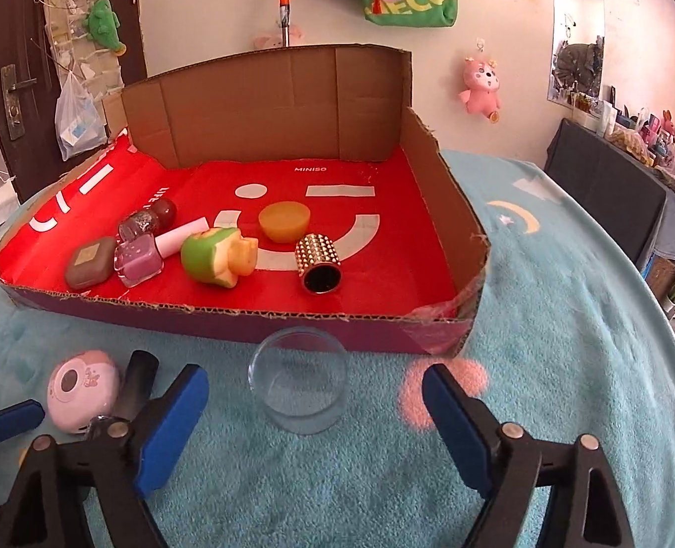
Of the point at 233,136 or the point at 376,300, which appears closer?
the point at 376,300

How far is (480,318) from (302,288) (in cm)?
11.2

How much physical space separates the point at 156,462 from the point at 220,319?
0.074 meters

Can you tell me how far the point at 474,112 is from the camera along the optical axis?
956 millimetres

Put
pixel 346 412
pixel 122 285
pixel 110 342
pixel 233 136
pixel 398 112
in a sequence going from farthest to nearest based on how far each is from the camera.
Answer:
pixel 233 136 > pixel 398 112 > pixel 122 285 > pixel 110 342 > pixel 346 412

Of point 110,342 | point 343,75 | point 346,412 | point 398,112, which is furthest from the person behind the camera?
point 398,112

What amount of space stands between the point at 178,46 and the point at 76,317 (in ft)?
4.480

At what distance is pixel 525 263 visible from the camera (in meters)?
0.213

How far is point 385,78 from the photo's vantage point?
27.2 centimetres

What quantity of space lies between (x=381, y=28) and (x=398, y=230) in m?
1.086

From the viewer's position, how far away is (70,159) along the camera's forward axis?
2.267 ft

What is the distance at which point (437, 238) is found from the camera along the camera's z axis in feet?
0.584

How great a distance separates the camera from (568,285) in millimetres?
193

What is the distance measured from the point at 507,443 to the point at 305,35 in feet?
4.178

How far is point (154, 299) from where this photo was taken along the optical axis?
17.6cm

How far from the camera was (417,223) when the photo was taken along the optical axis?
0.211m

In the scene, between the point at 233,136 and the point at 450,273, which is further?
the point at 233,136

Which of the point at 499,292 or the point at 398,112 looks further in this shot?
the point at 398,112

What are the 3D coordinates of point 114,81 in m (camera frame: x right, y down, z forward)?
(-0.854, -0.779, 0.779)

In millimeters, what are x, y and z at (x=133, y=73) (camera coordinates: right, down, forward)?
(-865, -898, 894)

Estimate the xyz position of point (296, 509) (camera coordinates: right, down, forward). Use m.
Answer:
(-0.015, 0.095, 0.095)

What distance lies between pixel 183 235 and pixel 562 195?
0.433 m

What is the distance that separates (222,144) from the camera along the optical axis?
33.2 cm
